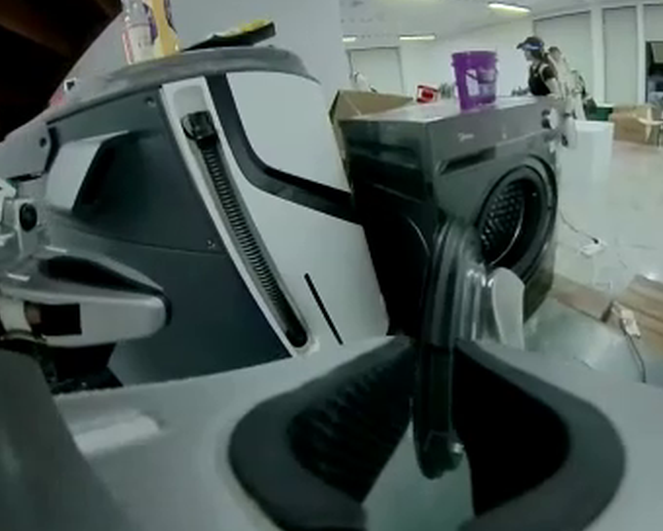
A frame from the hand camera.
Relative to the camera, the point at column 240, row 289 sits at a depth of 0.588 m.
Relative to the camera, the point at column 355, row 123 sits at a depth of 0.822 m.
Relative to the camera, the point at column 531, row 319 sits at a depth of 1.012 m.
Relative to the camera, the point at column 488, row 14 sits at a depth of 3.633 m.
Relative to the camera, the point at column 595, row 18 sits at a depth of 2.551 m.
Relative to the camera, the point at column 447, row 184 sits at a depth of 0.604 m.
